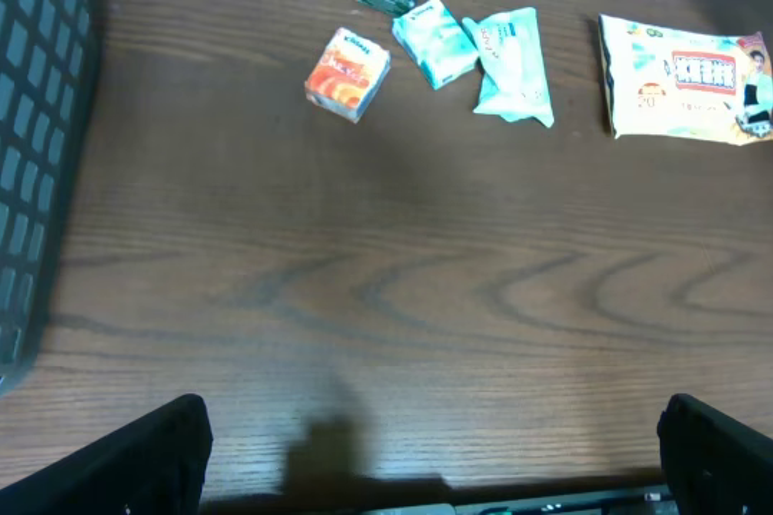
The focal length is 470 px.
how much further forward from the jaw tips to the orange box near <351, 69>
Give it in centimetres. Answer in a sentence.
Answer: The gripper's remaining advance to be level with the orange box near <351, 69> is 38.0 centimeters.
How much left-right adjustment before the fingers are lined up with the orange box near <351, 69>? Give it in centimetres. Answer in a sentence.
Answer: Centering the tool tip on the orange box near <351, 69> calls for a sideways translation of 7.0 centimeters to the left.
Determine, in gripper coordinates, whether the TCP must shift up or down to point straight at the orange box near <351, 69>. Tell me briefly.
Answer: The gripper should go up.
